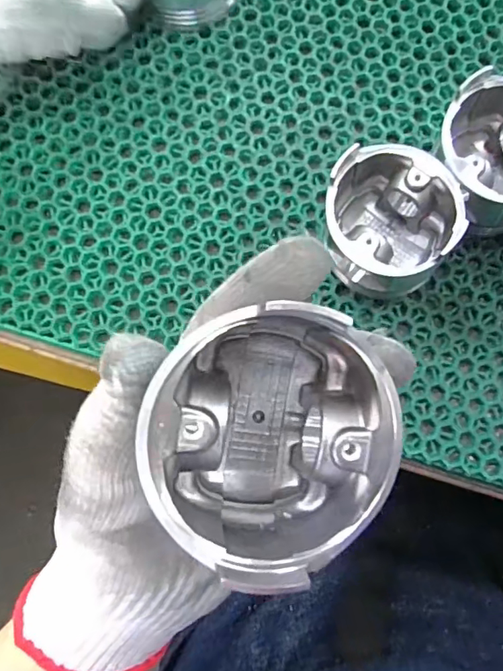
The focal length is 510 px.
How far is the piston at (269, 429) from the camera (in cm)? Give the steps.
Edges: (268, 301), (268, 594)
Physical size ≈ 8.7 cm
Size in the image = 594 − 301 = 293 px
Distance from the camera = focal length × physical size ÷ size in the image = 510 × 8.7 ÷ 293 = 15.1 cm
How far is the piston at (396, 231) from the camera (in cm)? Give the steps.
Edges: (396, 144), (396, 298)
Physical size ≈ 8.5 cm
Size in the image = 298 − 144 = 154 px
Distance from the camera = focal length × physical size ÷ size in the image = 510 × 8.5 ÷ 154 = 28.1 cm
